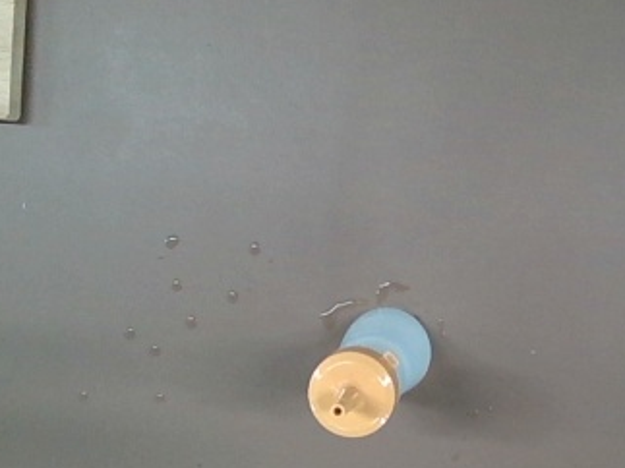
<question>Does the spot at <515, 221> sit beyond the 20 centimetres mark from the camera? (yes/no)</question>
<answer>yes</answer>
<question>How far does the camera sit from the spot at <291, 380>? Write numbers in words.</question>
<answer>sixty-two centimetres</answer>
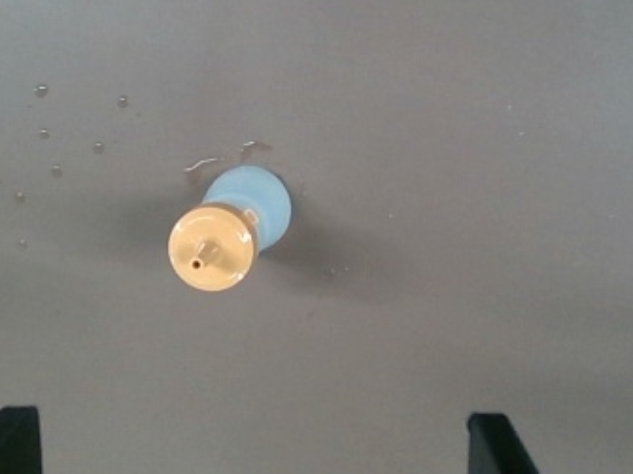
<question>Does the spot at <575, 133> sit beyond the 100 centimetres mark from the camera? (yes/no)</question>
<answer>no</answer>
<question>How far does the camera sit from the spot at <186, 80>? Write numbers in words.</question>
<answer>fifty-nine centimetres</answer>
